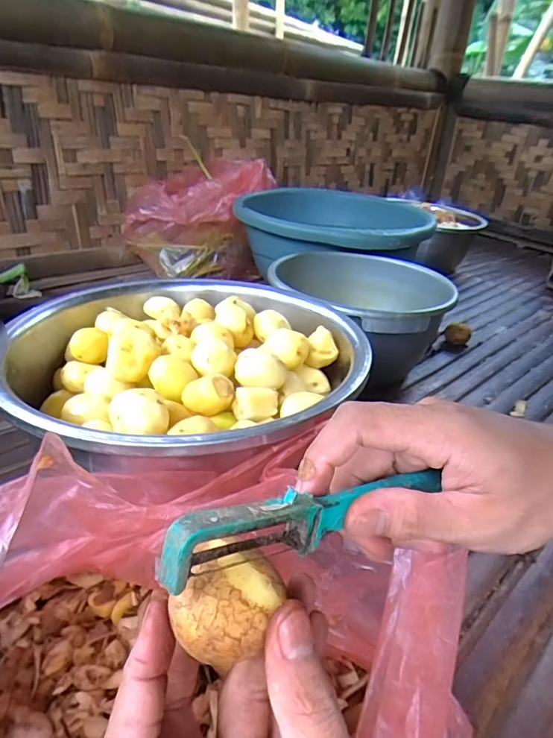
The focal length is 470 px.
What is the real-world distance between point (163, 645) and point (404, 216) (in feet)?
3.141

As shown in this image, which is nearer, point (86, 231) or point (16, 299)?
point (16, 299)

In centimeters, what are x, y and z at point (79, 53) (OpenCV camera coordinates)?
(-30.7, -49.2, 72.6)

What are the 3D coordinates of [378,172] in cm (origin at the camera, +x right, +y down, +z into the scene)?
(29.6, -56.8, 134.8)

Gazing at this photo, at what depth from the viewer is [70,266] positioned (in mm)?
821

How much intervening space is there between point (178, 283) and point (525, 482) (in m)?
0.431

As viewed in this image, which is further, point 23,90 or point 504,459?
point 23,90

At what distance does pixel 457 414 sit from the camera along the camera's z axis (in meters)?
0.195

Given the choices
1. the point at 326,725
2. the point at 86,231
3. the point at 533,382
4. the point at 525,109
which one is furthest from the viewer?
the point at 525,109

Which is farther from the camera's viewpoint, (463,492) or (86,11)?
(86,11)

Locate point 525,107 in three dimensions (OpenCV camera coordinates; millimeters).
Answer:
(743, -779, 1390)

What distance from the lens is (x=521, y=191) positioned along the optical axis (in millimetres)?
1369

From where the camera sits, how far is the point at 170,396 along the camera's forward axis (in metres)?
0.370

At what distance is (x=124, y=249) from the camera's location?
884 mm

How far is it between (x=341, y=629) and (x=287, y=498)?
125 mm

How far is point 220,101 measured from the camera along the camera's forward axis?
935 millimetres

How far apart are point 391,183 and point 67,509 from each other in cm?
138.4

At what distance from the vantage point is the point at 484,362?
0.690 metres

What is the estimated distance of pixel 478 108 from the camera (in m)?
1.423

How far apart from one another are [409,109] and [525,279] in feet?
2.120

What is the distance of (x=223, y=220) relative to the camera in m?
0.845

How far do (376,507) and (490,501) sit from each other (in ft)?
0.157

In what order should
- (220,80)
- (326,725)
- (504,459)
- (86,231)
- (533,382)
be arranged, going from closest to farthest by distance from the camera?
(326,725), (504,459), (533,382), (86,231), (220,80)
